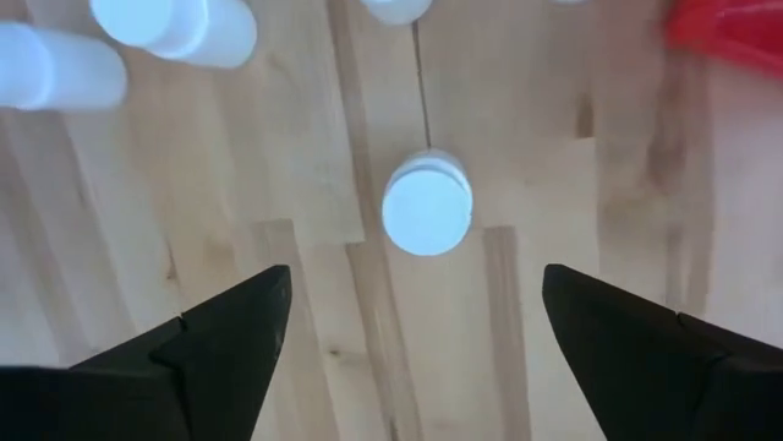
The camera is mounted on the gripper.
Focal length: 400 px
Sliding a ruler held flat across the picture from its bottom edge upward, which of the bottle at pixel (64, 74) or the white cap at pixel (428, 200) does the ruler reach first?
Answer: The white cap
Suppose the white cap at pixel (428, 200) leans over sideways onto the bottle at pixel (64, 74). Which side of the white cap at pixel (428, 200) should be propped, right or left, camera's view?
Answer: Left
